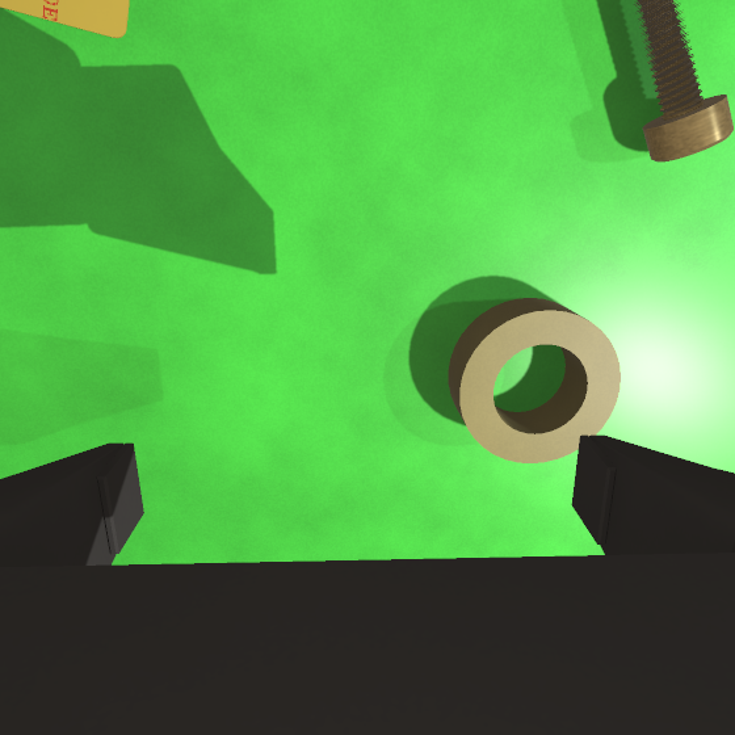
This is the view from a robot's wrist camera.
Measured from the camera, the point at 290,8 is 16.9 cm away.
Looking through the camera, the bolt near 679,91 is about 17.0 cm away.
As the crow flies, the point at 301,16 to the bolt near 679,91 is 11.3 cm.
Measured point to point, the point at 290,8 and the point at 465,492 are 17.4 cm apart.
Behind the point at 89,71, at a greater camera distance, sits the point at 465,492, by 5.5 cm.
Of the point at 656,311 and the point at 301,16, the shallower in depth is the point at 301,16.
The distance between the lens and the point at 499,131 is 18.3 cm.
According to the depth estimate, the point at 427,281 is 19.7 cm from the camera.
